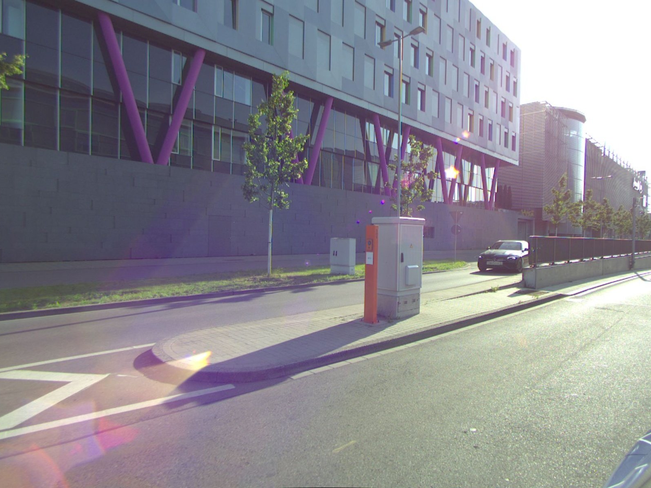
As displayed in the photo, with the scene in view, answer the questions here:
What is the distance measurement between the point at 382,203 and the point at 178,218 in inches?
735

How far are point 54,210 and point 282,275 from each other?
11845 millimetres

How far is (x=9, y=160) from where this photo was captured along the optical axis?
1724 centimetres

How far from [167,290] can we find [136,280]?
2460 mm

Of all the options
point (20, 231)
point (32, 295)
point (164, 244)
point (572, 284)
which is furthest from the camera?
point (164, 244)

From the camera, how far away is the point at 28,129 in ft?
60.7

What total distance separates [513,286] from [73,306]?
1137cm

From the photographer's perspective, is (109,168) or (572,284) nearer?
(572,284)

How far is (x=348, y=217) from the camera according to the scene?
3250 cm

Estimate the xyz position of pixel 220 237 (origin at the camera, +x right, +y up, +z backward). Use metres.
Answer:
(-6.34, 0.40, -24.38)

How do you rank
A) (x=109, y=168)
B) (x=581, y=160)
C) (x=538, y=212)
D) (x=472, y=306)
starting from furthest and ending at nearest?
(x=581, y=160) > (x=538, y=212) > (x=109, y=168) > (x=472, y=306)

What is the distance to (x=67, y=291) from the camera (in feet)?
33.3

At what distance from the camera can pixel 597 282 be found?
1535 centimetres

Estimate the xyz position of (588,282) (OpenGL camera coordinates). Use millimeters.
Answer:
(9746, -1385, -14910)

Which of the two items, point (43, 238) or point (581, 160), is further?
point (581, 160)

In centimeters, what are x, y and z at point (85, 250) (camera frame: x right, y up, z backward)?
(-1147, -31, -1935)

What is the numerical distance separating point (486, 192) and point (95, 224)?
4523cm

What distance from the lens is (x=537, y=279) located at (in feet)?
42.6

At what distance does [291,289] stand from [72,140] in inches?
598

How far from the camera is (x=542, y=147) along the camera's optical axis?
65.2 m

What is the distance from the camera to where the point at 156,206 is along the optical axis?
21646 mm

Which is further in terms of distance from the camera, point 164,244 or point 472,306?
point 164,244

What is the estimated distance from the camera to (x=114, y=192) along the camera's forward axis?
794 inches
